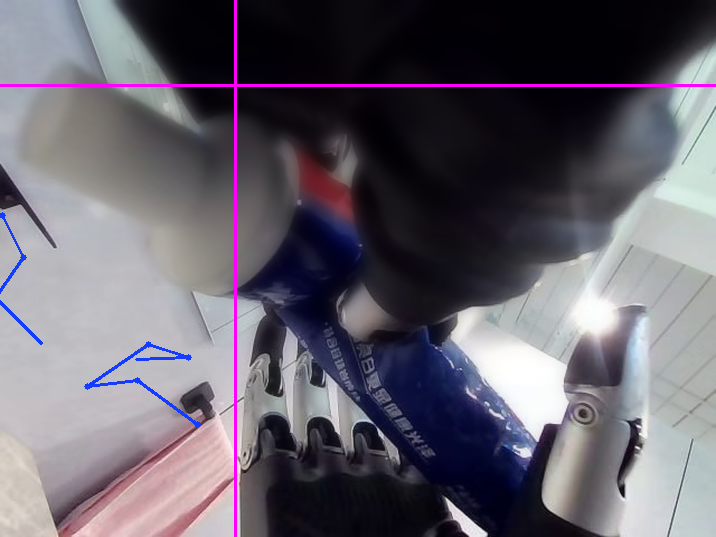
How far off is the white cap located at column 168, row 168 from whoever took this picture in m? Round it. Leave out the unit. 0.07
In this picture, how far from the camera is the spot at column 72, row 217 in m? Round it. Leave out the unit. 0.38
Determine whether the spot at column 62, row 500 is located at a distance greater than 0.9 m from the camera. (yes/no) no
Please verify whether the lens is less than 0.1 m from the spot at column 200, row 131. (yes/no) yes
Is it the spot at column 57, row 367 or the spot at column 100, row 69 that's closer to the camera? spot at column 100, row 69
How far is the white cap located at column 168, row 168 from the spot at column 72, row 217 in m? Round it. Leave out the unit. 0.44
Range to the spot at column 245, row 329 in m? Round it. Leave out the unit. 0.69
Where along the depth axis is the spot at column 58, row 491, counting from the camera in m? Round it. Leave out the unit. 0.53
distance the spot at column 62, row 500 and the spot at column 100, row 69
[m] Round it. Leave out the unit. 0.66
